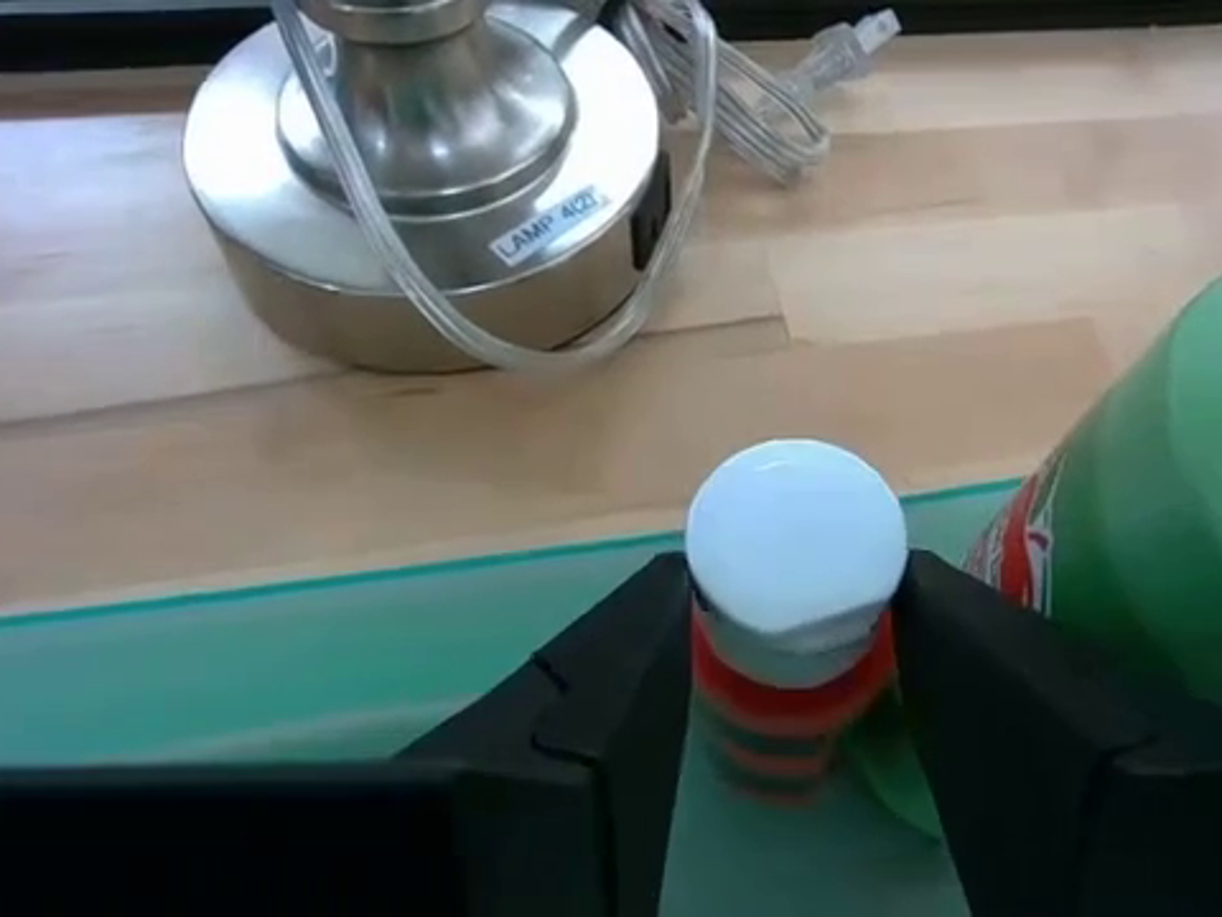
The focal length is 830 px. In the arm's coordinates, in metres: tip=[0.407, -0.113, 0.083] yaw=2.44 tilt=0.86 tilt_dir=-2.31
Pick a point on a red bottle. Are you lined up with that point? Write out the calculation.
Red bottle: pixel (795, 668)
Going straight down, the gripper lands at: (810, 592)
Gap right in the image ≈ -0.003 m
Gap up in the image ≈ -0.010 m
Image right, in the arm's axes = (cos(yaw), sin(yaw)) = (cos(2.44), sin(2.44)) = (-0.764, 0.645)
Image up, in the arm's axes = (-sin(yaw), cos(yaw)) = (-0.645, -0.764)
Move = gap right · image right + gap up · image up = -0.003 · (-0.764, 0.645) + (-0.010) · (-0.645, -0.764) = (0.009, 0.006) m
New position = tip + move = (0.407, -0.113) + (0.009, 0.006) = (0.416, -0.107) m
Length of the move = √(0.009² + 0.006²) = 0.011 m
Lined up (within 0.02 m)? 0.011 < 0.02, so yes
